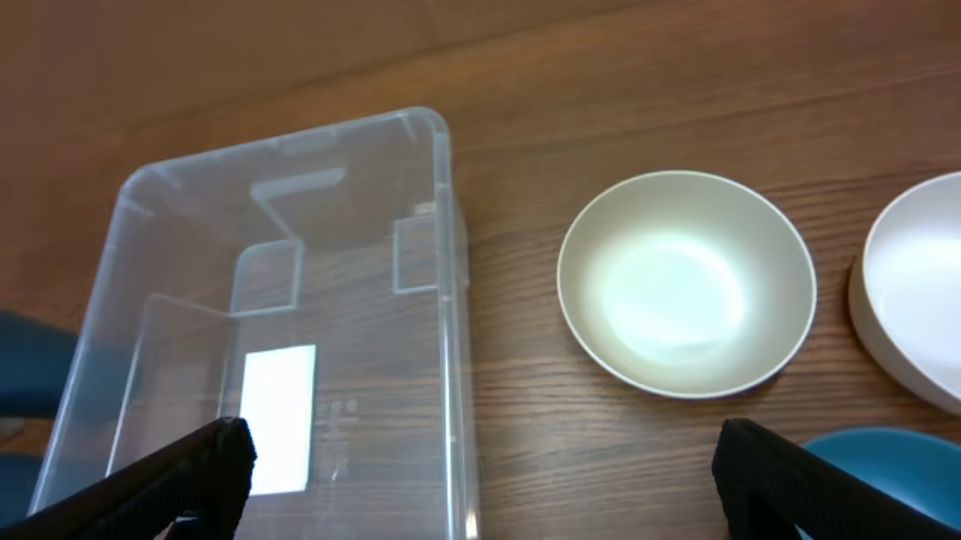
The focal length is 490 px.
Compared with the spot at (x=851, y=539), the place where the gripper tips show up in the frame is higher.
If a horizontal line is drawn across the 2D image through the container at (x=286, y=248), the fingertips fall below it.
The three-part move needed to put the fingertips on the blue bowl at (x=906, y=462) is 10.2 inches to the right, 6.2 inches down and 5.8 inches forward.
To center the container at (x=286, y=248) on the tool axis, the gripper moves 7.7 inches to the left and 4.6 inches down.
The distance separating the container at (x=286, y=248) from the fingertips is 17.7 inches.
